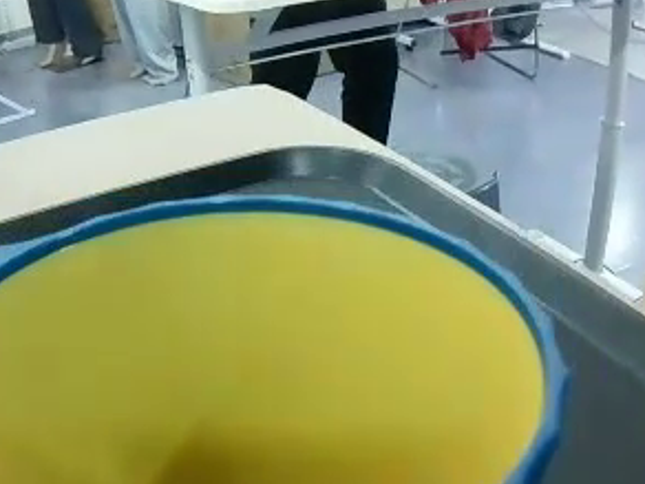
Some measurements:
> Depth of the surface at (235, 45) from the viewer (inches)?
47 in
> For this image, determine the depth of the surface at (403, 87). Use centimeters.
330 cm
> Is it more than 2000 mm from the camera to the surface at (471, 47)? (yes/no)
Yes
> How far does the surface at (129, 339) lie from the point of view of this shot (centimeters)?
12 cm
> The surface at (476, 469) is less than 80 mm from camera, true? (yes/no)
No
